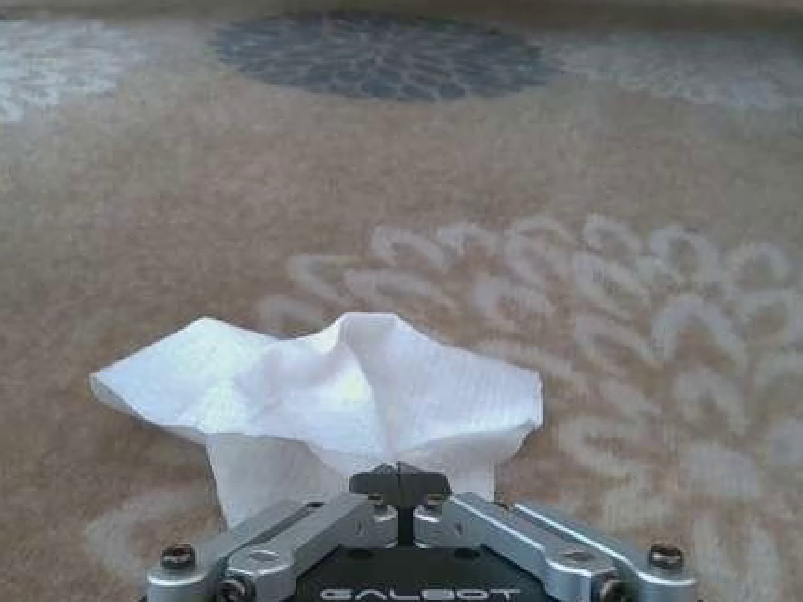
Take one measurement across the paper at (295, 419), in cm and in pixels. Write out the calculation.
Actual size ≈ 14.9 cm
Endpoints: (151, 425), (542, 410)
Apparent size = sqrt((542 - 151)^2 + (425 - 410)^2) = 391 px
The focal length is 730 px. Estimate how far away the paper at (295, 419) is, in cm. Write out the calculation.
Depth = focal length * actual size / apparent size = 730 * 14.9 / 391 = 27.8 cm
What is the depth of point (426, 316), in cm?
35.2
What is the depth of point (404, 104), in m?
0.620
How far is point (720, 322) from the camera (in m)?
0.359
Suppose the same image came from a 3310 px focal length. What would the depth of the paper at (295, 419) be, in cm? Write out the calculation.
Depth = focal length * actual size / apparent size = 3310 * 14.9 / 391 = 126.1 cm
